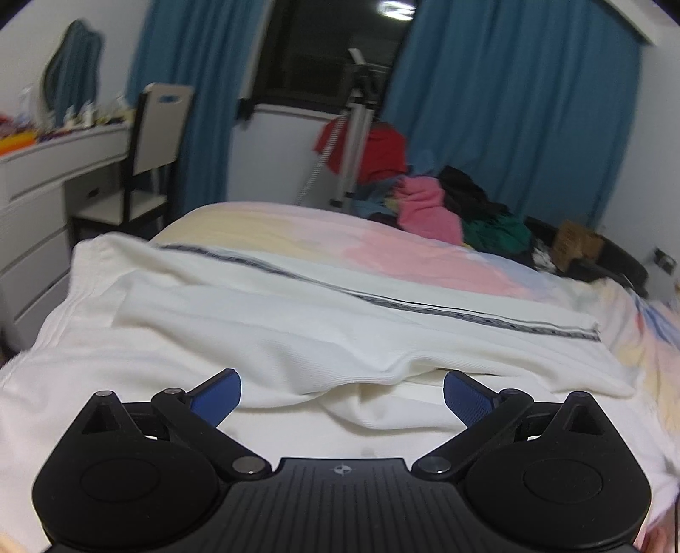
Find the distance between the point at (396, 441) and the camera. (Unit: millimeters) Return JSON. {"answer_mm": 234}
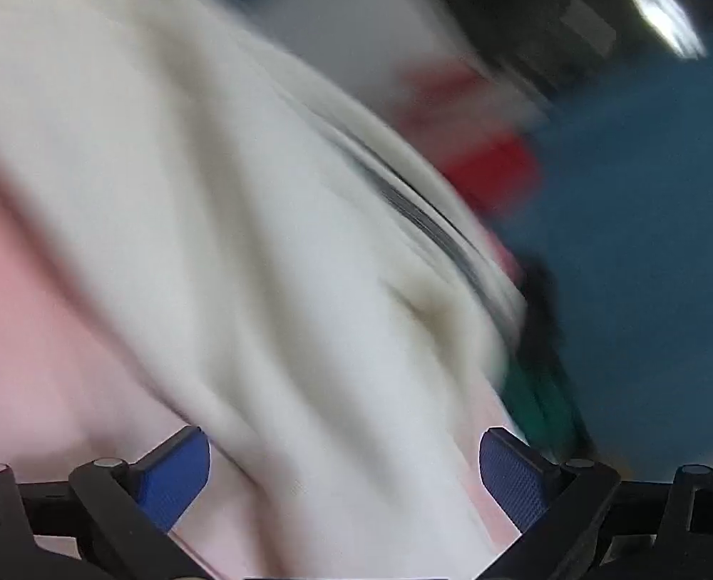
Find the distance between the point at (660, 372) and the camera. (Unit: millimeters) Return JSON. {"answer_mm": 1771}
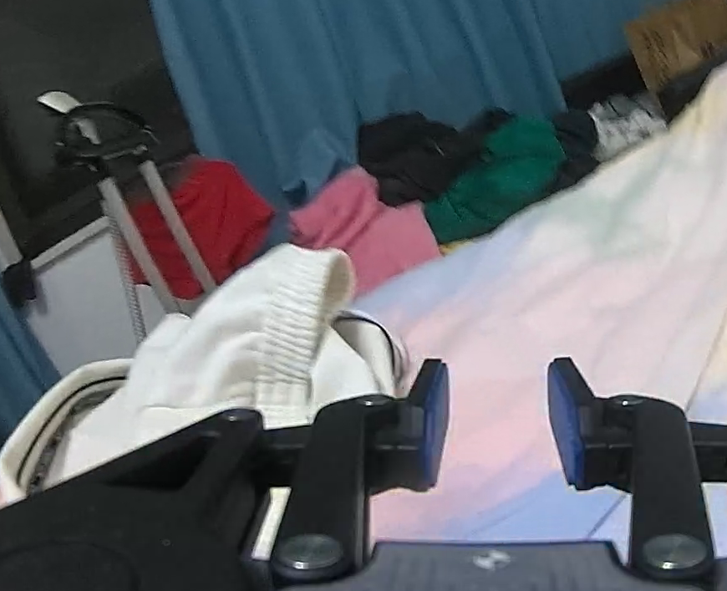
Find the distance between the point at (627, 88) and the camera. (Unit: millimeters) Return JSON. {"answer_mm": 1637}
